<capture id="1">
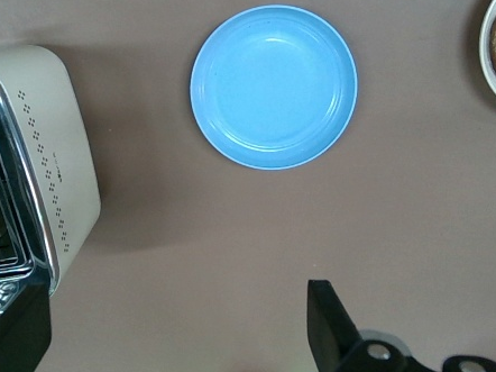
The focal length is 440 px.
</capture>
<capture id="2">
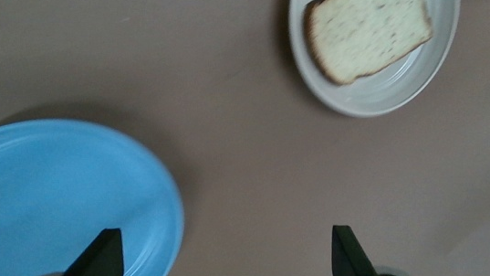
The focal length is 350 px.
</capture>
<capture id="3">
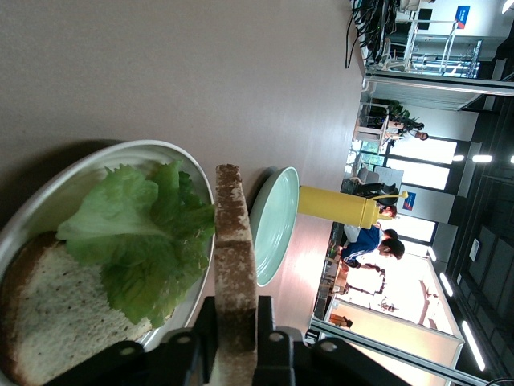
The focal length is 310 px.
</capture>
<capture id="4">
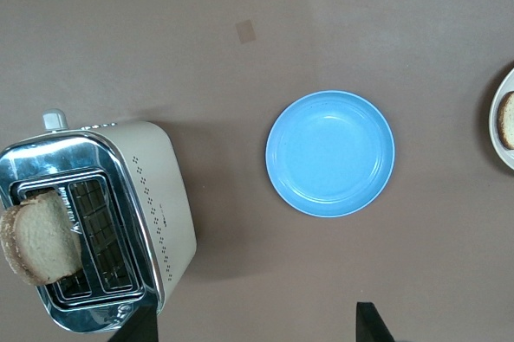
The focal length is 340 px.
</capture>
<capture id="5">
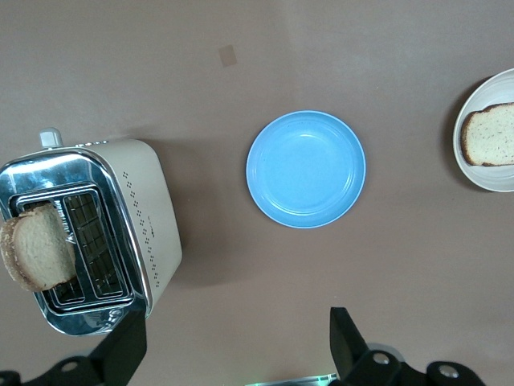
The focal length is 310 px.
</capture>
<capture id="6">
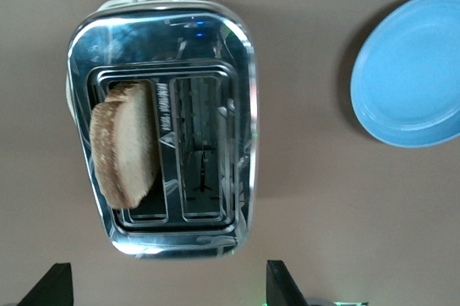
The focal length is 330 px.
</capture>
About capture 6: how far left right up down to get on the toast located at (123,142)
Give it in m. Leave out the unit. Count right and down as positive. (-0.043, -0.055)
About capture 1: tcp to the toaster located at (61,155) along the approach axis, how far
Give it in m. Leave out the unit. 0.293
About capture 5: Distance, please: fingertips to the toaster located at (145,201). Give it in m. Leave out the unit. 0.318
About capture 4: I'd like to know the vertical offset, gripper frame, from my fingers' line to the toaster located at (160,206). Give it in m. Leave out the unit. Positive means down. -0.007
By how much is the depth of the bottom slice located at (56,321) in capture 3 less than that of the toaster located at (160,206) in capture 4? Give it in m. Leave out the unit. 0.265
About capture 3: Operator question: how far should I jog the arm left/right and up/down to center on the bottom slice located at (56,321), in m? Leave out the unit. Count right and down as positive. (-0.105, 0.010)
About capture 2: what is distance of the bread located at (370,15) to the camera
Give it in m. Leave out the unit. 0.344
